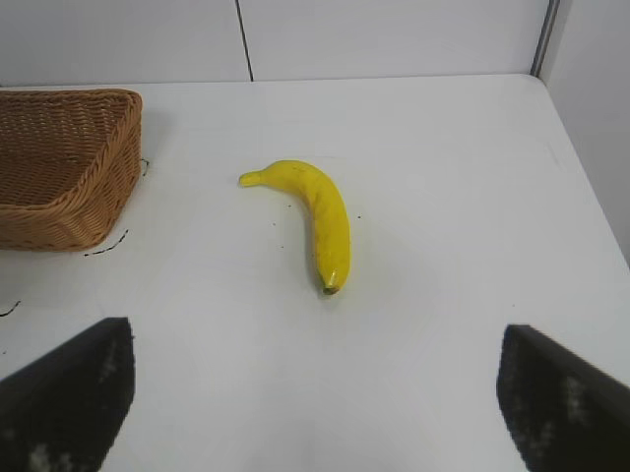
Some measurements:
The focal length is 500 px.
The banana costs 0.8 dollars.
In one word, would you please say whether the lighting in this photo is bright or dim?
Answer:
Bright
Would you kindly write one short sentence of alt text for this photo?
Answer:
A yellow banana lies on a white table with a brown basket to the left.
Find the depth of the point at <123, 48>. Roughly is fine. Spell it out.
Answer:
seventy centimetres
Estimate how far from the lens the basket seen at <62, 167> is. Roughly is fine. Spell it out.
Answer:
fifty-eight centimetres
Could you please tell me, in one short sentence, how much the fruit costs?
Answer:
The banana costs 0.8 dollars.
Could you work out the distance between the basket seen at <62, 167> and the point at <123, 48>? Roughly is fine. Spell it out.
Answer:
twenty-one centimetres
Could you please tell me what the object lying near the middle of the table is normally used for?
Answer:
Eating as a snack
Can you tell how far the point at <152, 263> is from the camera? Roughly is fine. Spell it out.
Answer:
forty-seven centimetres
